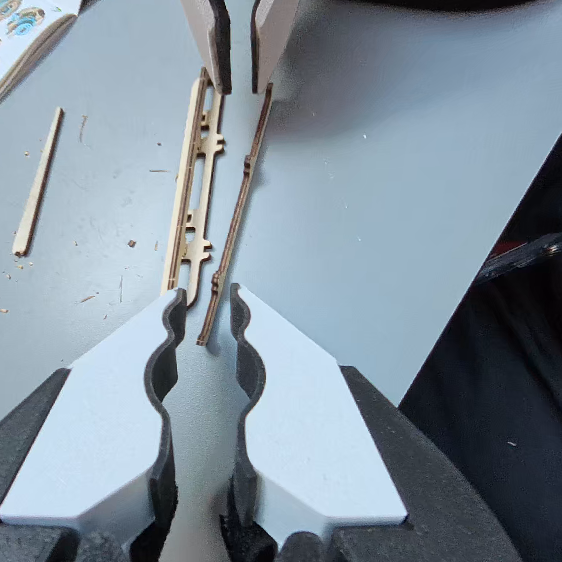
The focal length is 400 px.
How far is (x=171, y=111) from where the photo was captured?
21.6 centimetres

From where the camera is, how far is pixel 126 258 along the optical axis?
184mm

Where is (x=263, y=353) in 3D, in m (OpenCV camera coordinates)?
(-0.005, 0.019, 0.098)

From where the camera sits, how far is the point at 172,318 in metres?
0.114

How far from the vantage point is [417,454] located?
0.250ft

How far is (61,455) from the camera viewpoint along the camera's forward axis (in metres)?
0.064

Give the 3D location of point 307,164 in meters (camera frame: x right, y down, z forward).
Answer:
(0.009, -0.050, 0.189)

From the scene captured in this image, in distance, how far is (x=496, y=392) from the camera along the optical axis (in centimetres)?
26.7

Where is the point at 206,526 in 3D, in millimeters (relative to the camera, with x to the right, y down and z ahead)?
(-27, 90, 133)

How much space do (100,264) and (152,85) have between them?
0.110m

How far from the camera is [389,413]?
8.5cm

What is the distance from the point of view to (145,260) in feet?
0.596

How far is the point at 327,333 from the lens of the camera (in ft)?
0.515

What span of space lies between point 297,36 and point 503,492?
28.0 cm
